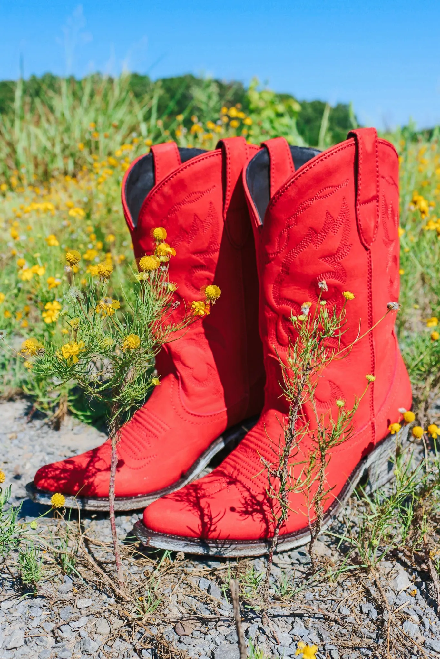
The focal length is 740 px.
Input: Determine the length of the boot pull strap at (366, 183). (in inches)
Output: 3.5 inches
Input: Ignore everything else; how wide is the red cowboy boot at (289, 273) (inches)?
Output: 4.5 inches
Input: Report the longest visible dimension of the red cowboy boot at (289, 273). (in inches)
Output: 13.3 inches
